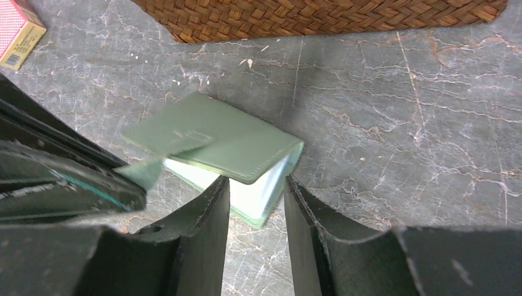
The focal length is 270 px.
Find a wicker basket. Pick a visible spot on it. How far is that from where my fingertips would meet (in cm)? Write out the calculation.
Where the fingertips would meet: pixel (256, 178), depth ~ 15.0 cm
Wicker basket: pixel (200, 21), depth ~ 20.9 cm
Ahead = object depth - fingertip depth = 20.9 - 15.0 = 5.9 cm
Right of the fingertips ~ -4.5 cm
Down from the fingertips ~ -11.7 cm
Total distance = sqrt(ahead**2 + right**2 + down**2) = sqrt(5.9**2 + (-4.5)**2 + (-11.7)**2) = 13.9 cm
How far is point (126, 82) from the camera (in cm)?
27.0
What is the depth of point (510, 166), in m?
0.168
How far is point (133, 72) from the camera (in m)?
0.269
